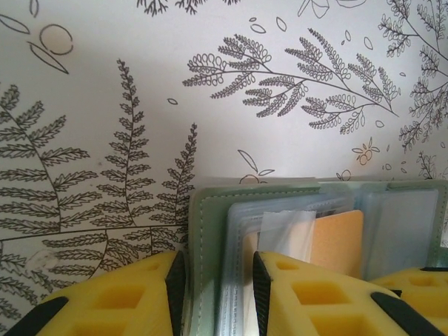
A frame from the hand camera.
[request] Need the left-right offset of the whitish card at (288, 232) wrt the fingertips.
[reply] 2.6 centimetres right
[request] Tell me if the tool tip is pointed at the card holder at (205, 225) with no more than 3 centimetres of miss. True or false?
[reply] true
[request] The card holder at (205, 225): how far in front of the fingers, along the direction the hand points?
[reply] around 0.6 centimetres
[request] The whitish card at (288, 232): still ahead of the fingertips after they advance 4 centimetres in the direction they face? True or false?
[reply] false
